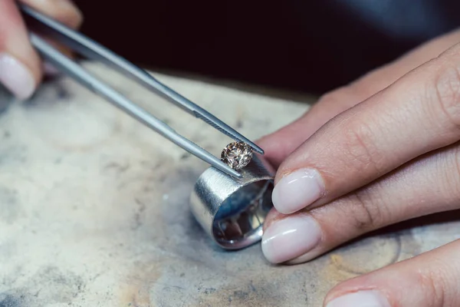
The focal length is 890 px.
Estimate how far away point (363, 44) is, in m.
0.257
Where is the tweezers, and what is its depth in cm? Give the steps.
Location: (126, 70)
Edges: (18, 6), (262, 153)
Apparent size = √((262 - 18)² + (153 - 6)²) = 285 px
Actual size ≈ 6.6 cm
Distance = focal length × actual size / apparent size = 890 × 6.6 / 285 = 20.6 cm
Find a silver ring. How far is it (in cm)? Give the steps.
Location: (234, 203)
Edges: (209, 236), (266, 161)
Apparent size = √((266 - 209)² + (236 - 161)²) = 94 px
Actual size ≈ 2.0 cm
Distance = focal length × actual size / apparent size = 890 × 2.0 / 94 = 18.9 cm
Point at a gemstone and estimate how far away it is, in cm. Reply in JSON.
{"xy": [237, 155], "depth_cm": 18.2}
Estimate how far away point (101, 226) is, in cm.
19.7
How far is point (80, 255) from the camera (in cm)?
19.1
